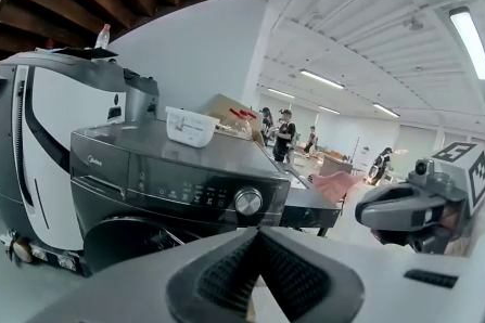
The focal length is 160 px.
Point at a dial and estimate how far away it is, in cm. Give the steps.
Position in the image: (246, 202)
Opposite edges: (234, 201), (263, 201)
Size in the image = 263 - 234 = 29 px
Physical size: about 6.6 cm
Distance = focal length * physical size / size in the image = 160 * 6.6 / 29 = 36.4 cm
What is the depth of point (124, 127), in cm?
47.4
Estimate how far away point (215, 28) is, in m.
1.49
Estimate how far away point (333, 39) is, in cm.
226.2
